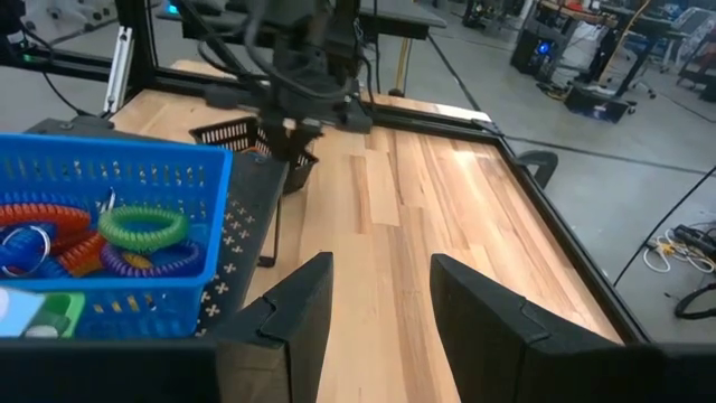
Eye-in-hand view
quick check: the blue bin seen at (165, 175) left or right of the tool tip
Left.
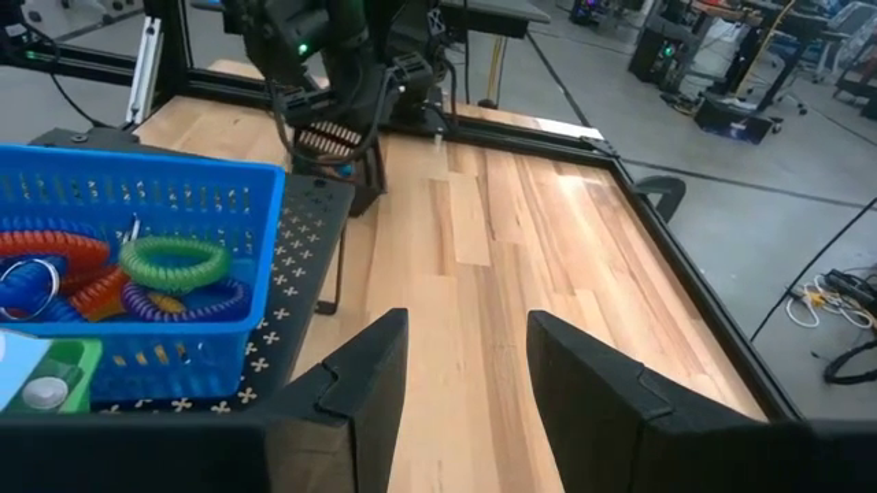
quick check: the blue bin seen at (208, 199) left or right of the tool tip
Left.
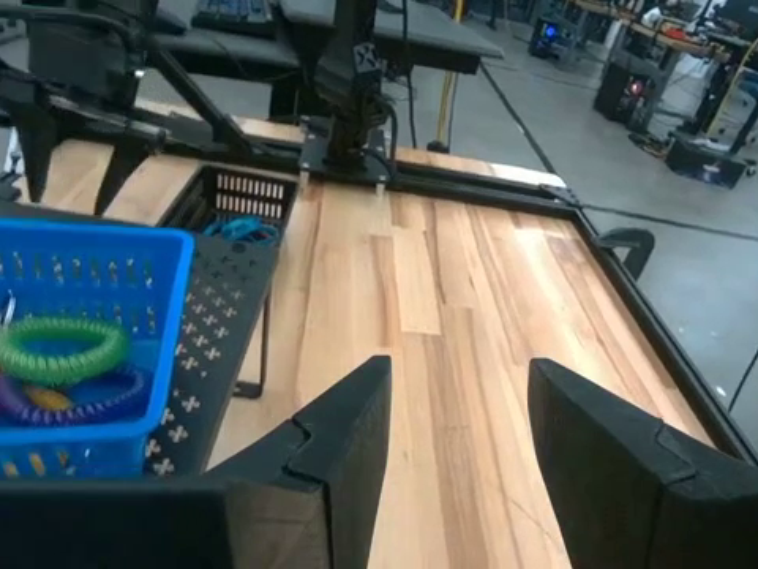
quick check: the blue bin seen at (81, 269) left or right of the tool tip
Left.
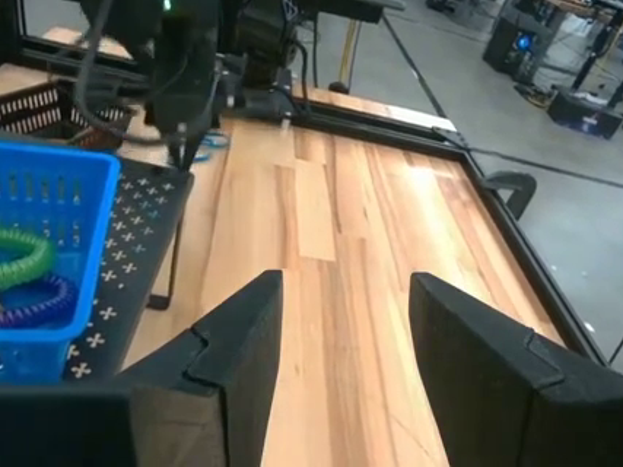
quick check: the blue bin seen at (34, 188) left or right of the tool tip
Left.
